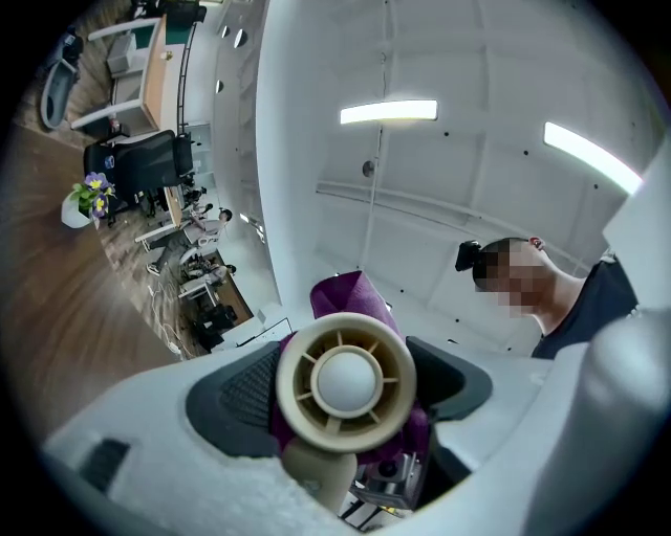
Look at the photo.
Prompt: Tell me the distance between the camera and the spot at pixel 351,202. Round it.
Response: roughly 2.8 meters

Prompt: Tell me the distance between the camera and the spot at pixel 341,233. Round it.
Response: roughly 3.4 meters

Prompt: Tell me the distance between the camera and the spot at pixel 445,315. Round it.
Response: roughly 2.3 meters

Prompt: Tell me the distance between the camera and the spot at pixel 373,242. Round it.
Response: roughly 2.9 meters

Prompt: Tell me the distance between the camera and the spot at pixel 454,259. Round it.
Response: roughly 2.0 meters

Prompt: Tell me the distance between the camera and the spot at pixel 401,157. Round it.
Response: roughly 2.1 meters

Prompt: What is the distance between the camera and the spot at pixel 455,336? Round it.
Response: roughly 2.2 meters

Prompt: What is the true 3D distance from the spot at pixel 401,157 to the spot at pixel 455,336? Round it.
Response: roughly 3.1 meters

